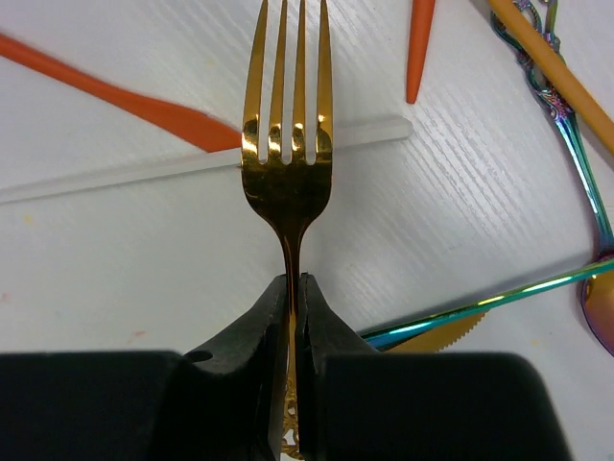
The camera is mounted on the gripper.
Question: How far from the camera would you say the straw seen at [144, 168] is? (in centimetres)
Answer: Somewhere near 16 cm.

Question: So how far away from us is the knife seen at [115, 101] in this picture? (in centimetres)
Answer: That's 15 cm.

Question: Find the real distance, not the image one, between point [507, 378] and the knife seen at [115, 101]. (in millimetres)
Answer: Straight line: 166 mm.

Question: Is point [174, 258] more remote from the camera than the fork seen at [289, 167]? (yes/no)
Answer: Yes

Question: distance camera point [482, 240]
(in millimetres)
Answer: Roughly 155 mm.

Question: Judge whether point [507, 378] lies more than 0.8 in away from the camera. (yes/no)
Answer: Yes

